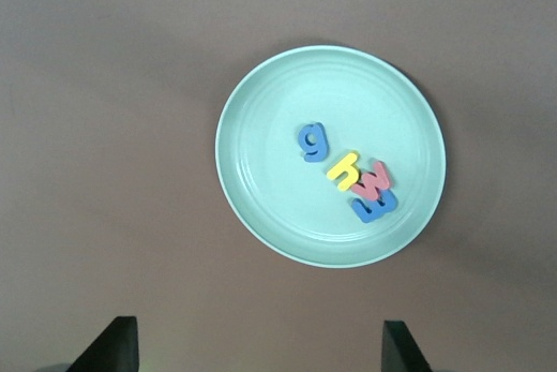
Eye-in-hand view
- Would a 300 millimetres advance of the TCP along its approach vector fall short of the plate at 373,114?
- no
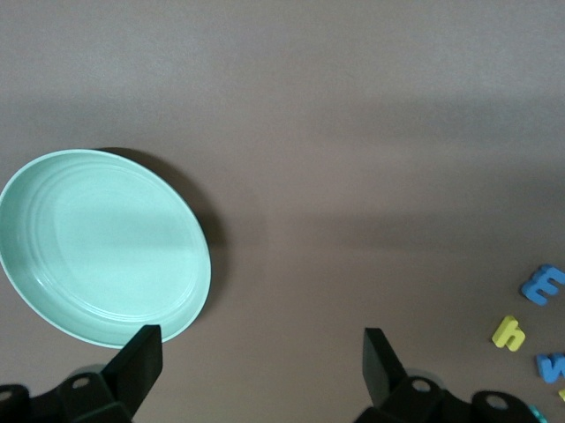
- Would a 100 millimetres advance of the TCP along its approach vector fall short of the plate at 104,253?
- yes
